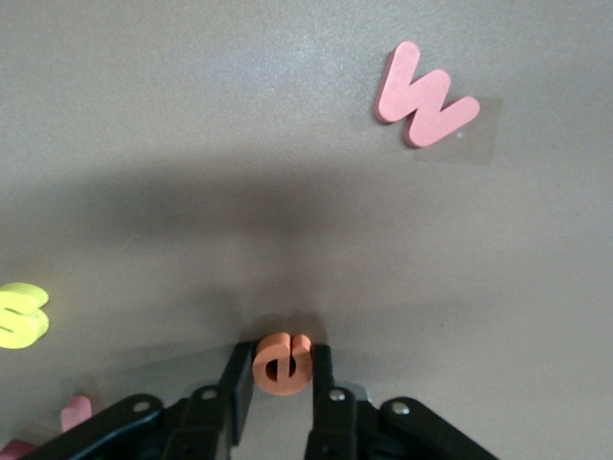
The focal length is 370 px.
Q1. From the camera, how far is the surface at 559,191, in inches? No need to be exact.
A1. 6 inches

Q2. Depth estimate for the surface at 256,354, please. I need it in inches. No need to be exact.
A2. 6 inches

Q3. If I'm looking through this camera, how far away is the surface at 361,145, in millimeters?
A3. 135 millimeters

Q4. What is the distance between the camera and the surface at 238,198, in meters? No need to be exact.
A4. 0.14 meters

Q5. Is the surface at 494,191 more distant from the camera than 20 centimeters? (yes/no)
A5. No

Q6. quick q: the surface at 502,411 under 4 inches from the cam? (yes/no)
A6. No

